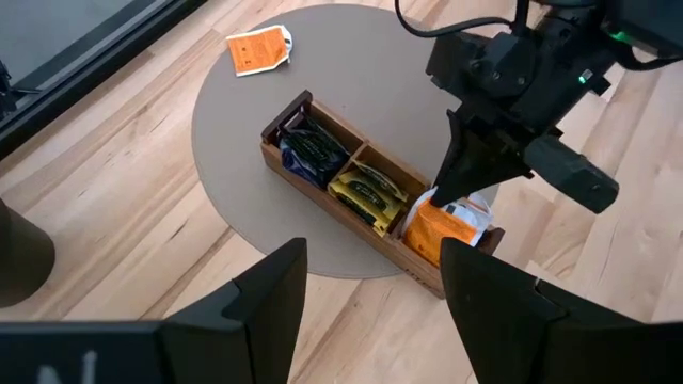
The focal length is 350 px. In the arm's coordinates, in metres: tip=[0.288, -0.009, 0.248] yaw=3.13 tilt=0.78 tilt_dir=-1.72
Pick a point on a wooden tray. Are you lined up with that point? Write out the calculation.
Wooden tray: at (366, 150)
Going straight down, the gripper lands at: (322, 319)
Offset right in the picture: about 0.039 m
Offset up in the picture: about 0.162 m
Picture right, in the arm's axes = (cos(yaw), sin(yaw)) = (cos(3.13), sin(3.13)) = (-1.000, 0.012)
Picture up, in the arm's axes = (-sin(yaw), cos(yaw)) = (-0.012, -1.000)
Move = offset right * picture right + offset up * picture up = 0.039 * (-1.000, 0.012) + 0.162 * (-0.012, -1.000) = (-0.041, -0.162) m
Target = tip + move = (0.288, -0.009) + (-0.041, -0.162) = (0.247, -0.171) m
Distance to move = sqrt((-0.041)^2 + (-0.162)^2) = 0.167 m
Lined up (within 0.02 m)? 0.167 >= 0.02, so no
